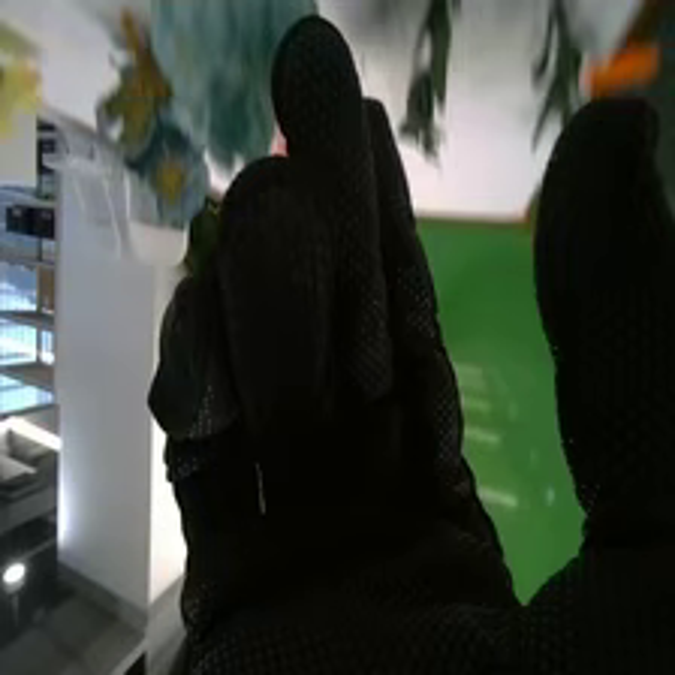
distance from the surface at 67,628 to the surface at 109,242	176cm
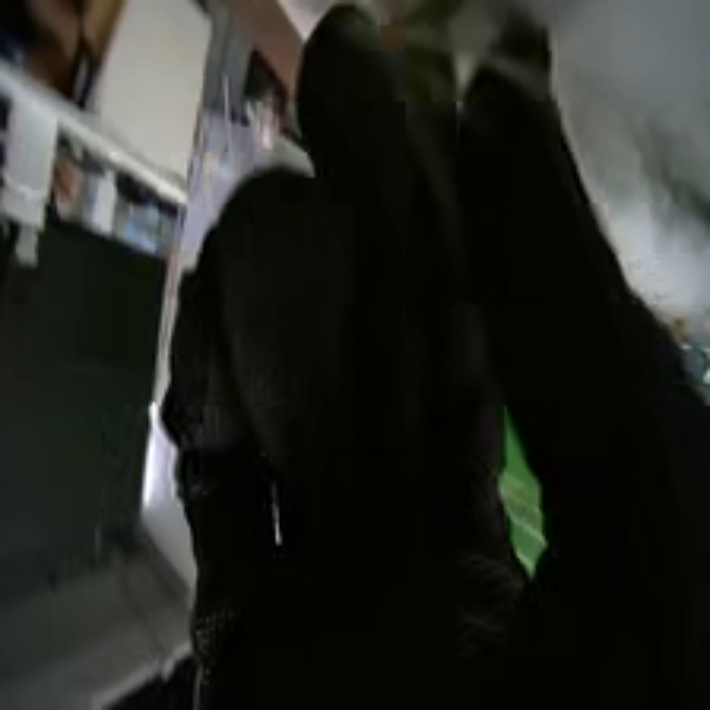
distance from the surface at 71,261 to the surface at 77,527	30cm
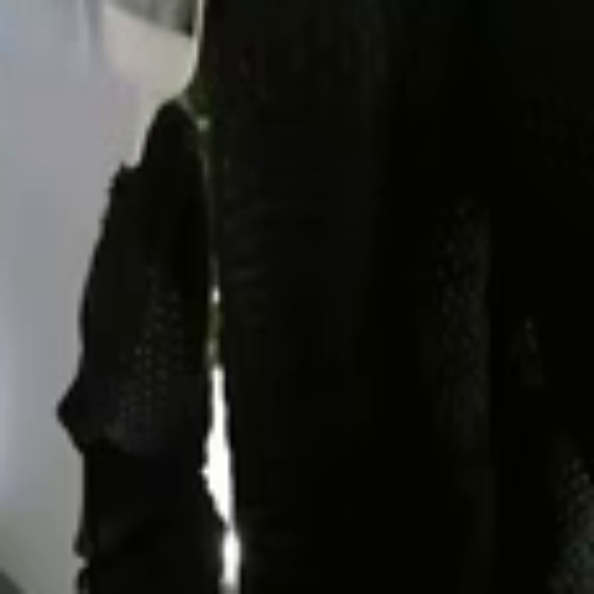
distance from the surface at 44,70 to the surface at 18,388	89cm
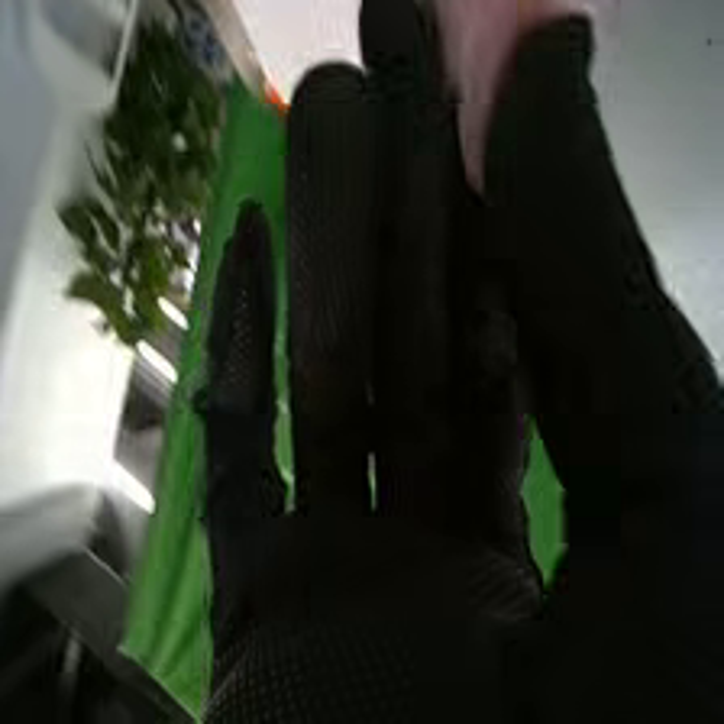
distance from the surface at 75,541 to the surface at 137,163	194cm
